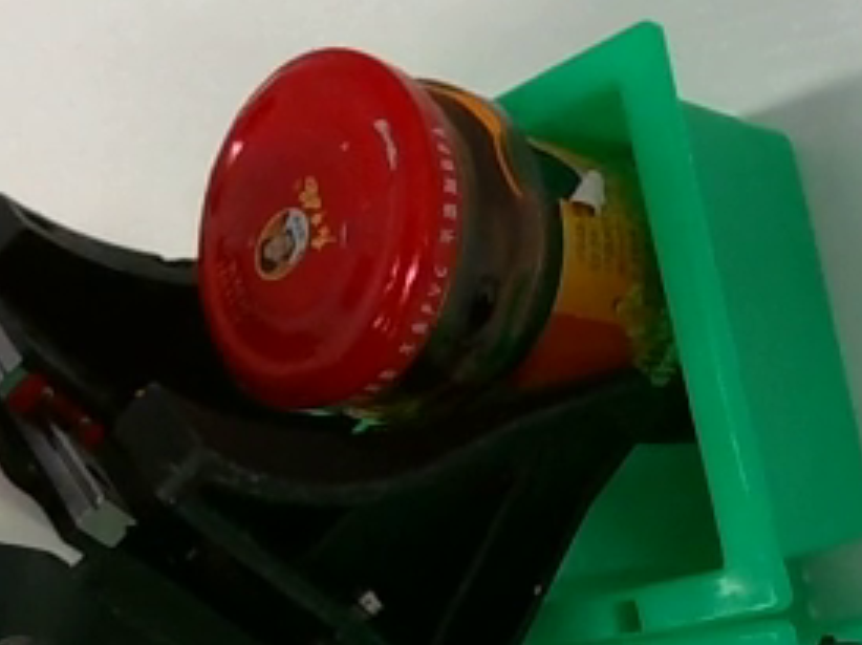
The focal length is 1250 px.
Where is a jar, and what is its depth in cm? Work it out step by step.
Pixel: (407, 256)
Edge pixels: (398, 71), (447, 401)
Apparent size = sqrt((447 - 398)^2 + (401 - 71)^2) = 334 px
Physical size: about 6.0 cm
Distance from the camera = focal length * physical size / apparent size = 1250 * 6.0 / 334 = 22.5 cm
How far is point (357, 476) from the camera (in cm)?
21.4
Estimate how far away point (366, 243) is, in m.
0.218
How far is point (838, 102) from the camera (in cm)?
30.1
